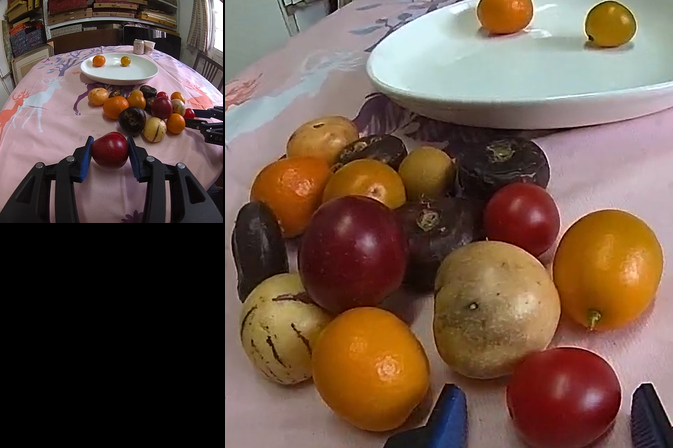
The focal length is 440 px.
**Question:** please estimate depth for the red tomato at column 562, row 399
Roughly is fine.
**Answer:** 10 cm

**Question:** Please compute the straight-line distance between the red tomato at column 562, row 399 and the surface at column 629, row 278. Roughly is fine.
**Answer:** 4 cm

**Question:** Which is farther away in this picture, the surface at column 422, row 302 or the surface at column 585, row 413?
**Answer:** the surface at column 422, row 302

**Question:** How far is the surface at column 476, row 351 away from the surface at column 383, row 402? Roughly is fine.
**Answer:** 3 cm

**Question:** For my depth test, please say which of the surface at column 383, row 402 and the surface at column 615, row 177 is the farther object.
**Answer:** the surface at column 615, row 177

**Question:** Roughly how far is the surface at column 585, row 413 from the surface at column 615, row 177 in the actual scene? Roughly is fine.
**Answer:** 13 cm

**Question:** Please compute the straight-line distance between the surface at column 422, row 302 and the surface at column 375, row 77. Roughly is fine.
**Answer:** 16 cm

